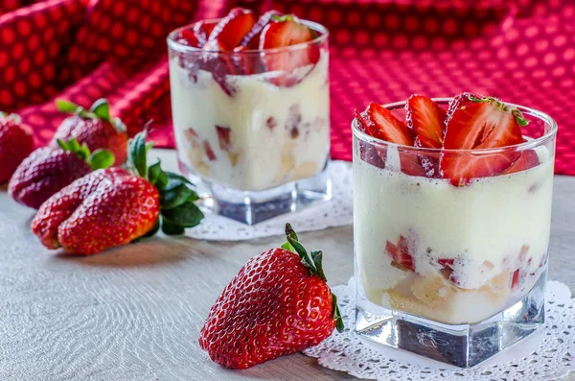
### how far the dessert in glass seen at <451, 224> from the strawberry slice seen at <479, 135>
About 1.2 in.

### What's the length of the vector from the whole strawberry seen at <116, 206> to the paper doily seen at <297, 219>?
Around 3.5 in, point to point.

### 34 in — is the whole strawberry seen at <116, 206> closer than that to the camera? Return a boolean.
True

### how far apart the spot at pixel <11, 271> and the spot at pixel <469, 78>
I get 13.1 in.

